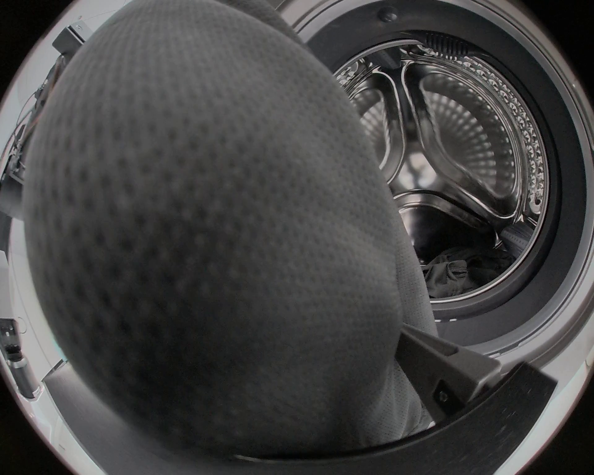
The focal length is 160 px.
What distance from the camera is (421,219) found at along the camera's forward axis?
0.304m

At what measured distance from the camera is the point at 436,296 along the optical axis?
16.5 cm

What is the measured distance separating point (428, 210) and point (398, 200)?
71 millimetres

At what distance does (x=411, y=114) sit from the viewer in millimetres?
228

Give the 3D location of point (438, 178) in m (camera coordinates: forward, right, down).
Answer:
(0.244, 0.281, -0.116)

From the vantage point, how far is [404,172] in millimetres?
287

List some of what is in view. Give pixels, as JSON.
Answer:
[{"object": "garment", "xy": [204, 234]}]

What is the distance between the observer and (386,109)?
0.262 meters

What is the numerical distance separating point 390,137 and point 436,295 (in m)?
0.310

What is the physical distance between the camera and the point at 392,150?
0.928ft

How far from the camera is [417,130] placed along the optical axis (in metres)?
0.232

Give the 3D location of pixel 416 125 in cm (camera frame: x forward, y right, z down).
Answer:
(23.0, 23.4, -22.0)

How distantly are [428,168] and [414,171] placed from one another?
0.030 m

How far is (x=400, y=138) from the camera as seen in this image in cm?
26.1
